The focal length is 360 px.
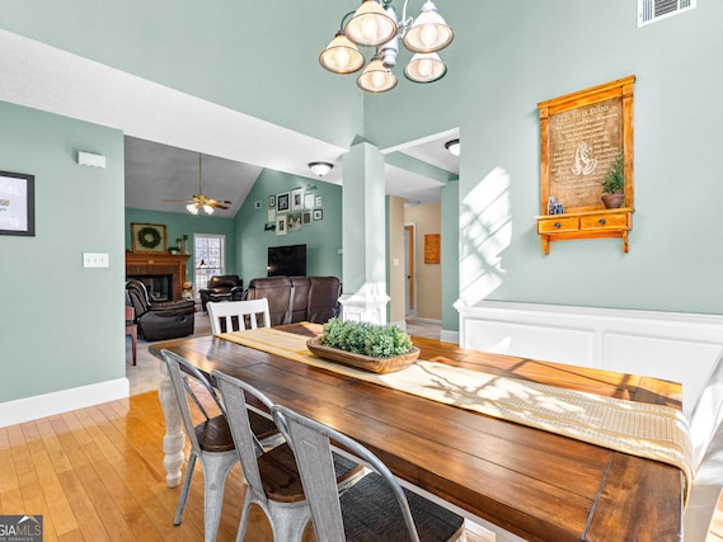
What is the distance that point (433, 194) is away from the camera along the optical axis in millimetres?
6206

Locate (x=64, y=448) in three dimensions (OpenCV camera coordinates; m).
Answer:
(-1.89, 1.13, 2.31)

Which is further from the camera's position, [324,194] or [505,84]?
[324,194]

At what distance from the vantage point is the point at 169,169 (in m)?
7.95

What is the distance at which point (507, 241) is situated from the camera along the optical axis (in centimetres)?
279

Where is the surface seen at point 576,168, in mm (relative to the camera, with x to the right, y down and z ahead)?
(1475, -706, 2425)

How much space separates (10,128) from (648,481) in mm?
3968

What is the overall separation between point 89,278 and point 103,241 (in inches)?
12.8

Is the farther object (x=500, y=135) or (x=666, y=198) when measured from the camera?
(x=500, y=135)

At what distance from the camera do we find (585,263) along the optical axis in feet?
8.01

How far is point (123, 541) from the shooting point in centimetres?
154

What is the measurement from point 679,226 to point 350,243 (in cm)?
260

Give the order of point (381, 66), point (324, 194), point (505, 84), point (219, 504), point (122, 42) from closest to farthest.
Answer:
point (219, 504)
point (381, 66)
point (122, 42)
point (505, 84)
point (324, 194)

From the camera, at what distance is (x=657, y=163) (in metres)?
2.15

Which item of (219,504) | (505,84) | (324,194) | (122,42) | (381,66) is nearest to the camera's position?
(219,504)

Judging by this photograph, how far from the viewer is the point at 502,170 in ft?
9.18

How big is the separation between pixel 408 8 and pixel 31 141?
3.50 m

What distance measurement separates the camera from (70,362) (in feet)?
9.60

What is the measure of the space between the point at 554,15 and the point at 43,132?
3.90 m

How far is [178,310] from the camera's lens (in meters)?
5.31

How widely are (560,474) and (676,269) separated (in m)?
2.05

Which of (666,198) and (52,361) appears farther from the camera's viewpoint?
(52,361)

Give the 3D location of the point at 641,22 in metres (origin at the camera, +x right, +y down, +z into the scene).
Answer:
(1.76, -1.56, 2.21)
